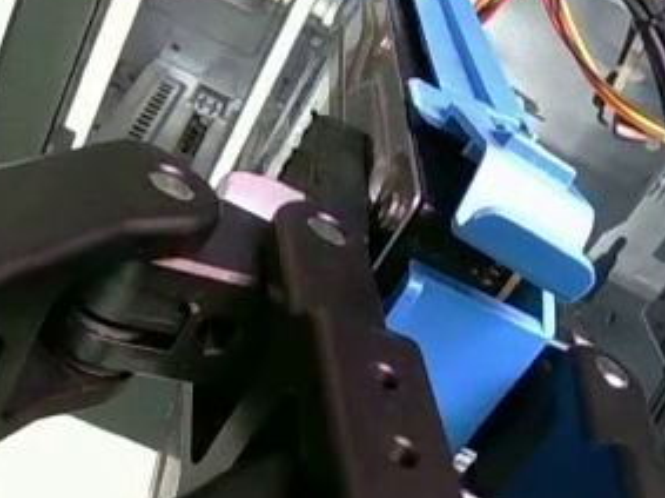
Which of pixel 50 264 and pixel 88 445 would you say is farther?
pixel 88 445

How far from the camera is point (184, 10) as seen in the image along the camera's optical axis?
1.310 feet

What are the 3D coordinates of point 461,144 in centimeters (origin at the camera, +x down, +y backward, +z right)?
(-1.6, -14.7, 2.0)

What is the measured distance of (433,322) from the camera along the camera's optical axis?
128 millimetres

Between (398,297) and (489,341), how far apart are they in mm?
14

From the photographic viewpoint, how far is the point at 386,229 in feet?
0.441

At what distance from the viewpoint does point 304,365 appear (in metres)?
0.091

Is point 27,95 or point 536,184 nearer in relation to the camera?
point 536,184

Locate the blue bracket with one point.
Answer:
[485,186]

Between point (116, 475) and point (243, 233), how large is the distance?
44.8 centimetres

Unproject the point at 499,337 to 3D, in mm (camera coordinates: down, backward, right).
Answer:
(12, -128, 23)

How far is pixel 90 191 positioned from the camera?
3.96 inches

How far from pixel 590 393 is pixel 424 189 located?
0.127 feet

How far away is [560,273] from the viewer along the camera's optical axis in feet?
0.420

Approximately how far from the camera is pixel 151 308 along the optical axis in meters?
0.107

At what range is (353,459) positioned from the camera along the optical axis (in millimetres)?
77

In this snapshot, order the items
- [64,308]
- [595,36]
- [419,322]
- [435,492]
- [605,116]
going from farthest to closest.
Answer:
[595,36] → [605,116] → [419,322] → [64,308] → [435,492]
